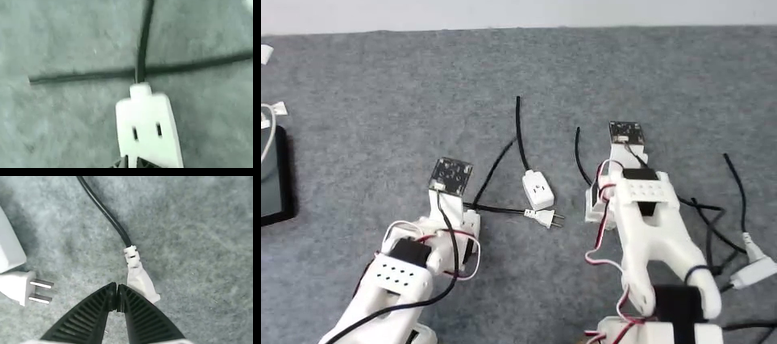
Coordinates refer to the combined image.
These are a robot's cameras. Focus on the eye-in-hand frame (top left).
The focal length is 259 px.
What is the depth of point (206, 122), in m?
0.15
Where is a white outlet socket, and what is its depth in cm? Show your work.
Pixel: (147, 129)
Edges: (118, 146), (177, 134)
Size in the image = √((177 - 118)² + (146 - 134)²) = 60 px
Real size ≈ 3.0 cm
Depth = focal length × real size / size in the image = 259 × 3.0 / 60 = 12.9 cm
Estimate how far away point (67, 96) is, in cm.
14.7
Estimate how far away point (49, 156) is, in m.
0.14
